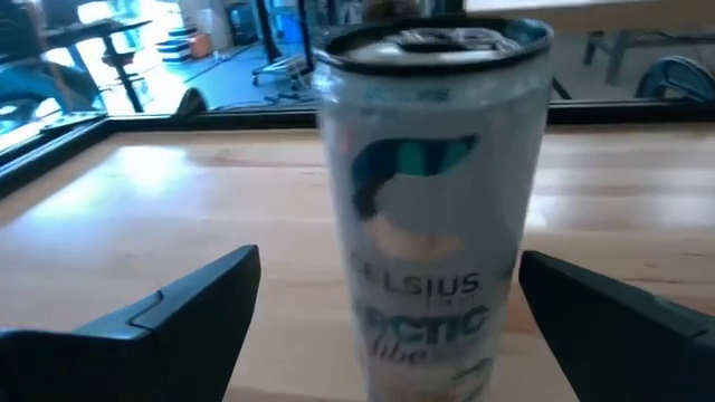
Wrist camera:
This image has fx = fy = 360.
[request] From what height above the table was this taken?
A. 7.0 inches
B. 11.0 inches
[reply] A. 7.0 inches
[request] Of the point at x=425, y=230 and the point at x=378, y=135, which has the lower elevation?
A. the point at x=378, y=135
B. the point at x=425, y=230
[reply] B. the point at x=425, y=230
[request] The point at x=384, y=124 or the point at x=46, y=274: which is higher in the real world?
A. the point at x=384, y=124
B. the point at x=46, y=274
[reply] A. the point at x=384, y=124
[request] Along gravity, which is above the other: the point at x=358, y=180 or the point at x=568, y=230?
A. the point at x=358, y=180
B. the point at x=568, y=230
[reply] A. the point at x=358, y=180
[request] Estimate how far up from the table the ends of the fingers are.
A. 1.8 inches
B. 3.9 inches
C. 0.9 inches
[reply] B. 3.9 inches
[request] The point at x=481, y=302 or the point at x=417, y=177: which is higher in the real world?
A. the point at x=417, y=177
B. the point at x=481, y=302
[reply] A. the point at x=417, y=177
